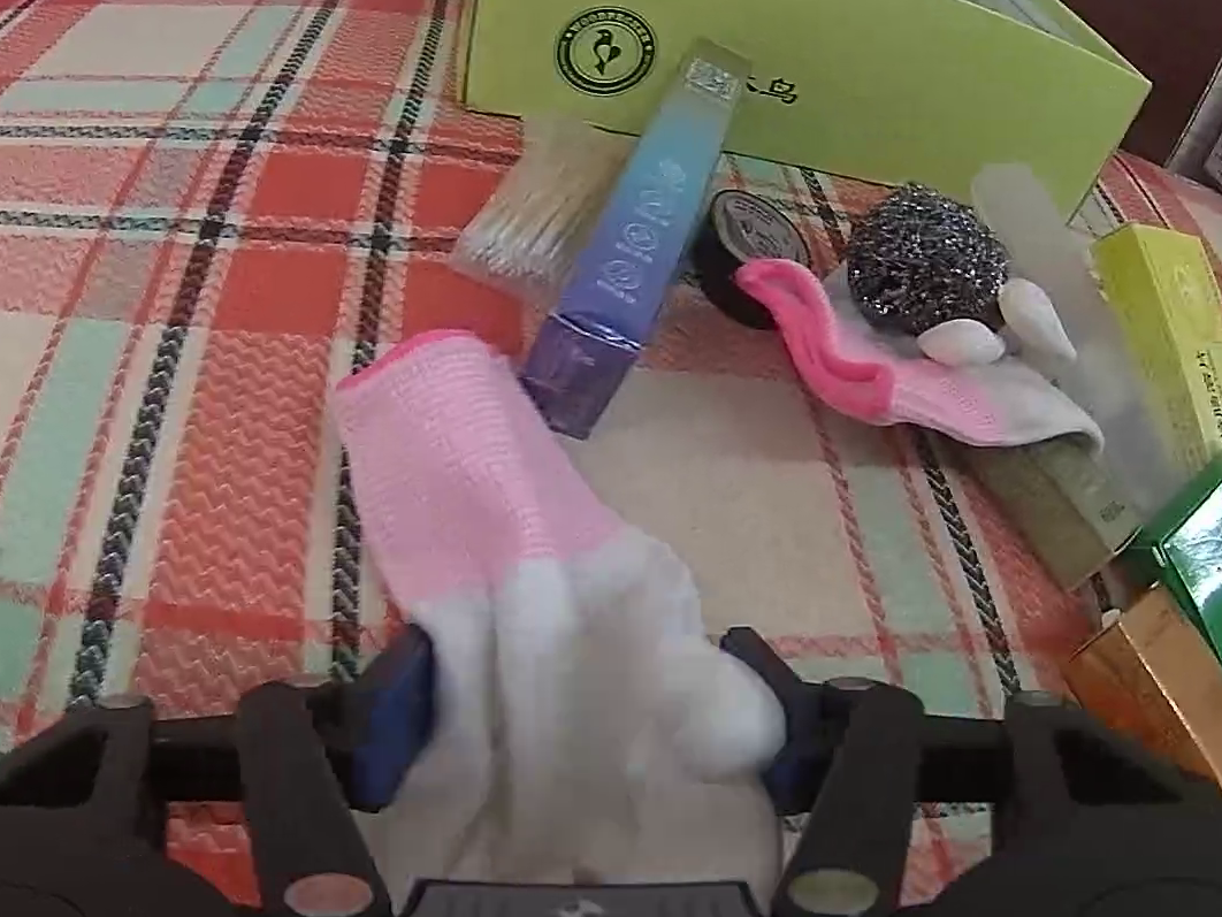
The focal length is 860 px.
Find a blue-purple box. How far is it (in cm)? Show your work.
Location: (638, 246)
Opposite edges: (597, 219), (682, 261)
Span in the image = sqrt((682 - 597)^2 + (261 - 219)^2) = 95 px
Physical span ≈ 2.2 cm
Depth = focal length * physical span / span in the image = 860 * 2.2 / 95 = 19.9 cm
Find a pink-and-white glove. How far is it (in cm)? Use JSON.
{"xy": [521, 534], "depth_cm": 14.4}
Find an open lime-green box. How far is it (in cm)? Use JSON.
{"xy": [776, 38], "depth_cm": 27.5}
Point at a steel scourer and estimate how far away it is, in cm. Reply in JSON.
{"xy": [924, 253], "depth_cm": 22.3}
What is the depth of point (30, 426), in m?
0.17
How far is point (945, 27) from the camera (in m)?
0.27
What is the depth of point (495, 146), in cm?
28.3
